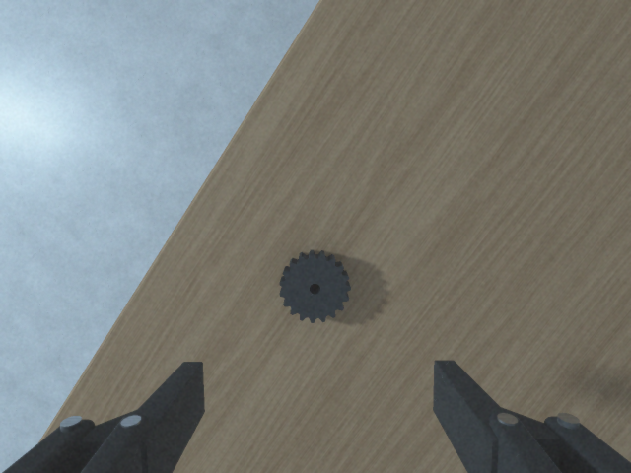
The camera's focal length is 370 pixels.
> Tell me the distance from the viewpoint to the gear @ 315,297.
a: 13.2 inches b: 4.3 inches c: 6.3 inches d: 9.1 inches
d
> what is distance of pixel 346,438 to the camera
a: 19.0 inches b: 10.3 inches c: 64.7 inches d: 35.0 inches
b
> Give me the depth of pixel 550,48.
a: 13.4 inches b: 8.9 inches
b
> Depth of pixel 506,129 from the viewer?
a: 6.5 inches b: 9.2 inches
b
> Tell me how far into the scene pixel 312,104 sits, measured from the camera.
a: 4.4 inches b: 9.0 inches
b
